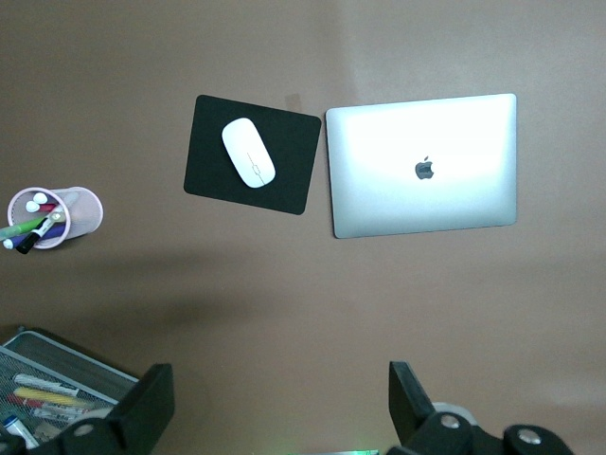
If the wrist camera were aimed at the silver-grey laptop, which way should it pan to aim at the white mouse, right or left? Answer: left
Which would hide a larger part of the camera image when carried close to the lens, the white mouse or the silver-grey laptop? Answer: the silver-grey laptop
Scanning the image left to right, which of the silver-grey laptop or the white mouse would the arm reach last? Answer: the silver-grey laptop
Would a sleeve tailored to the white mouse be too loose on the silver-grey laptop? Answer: no
